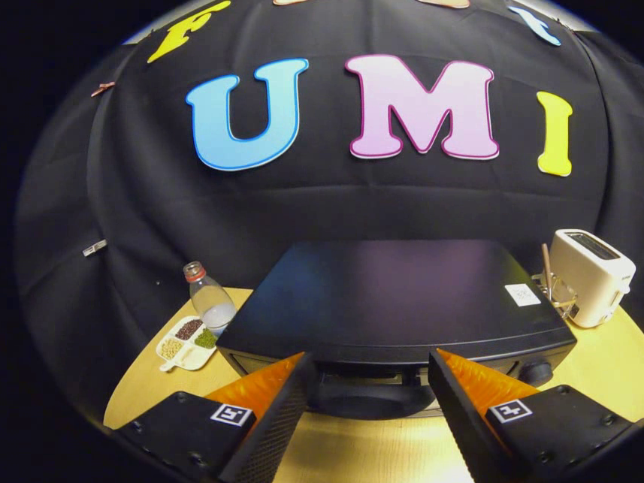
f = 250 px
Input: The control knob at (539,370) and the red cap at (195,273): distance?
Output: 39.9cm.
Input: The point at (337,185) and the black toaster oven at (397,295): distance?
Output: 38.7cm.
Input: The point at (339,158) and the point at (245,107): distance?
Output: 28.7cm.
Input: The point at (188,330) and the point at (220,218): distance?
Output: 33.0cm.
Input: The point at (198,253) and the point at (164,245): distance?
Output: 14.2cm.
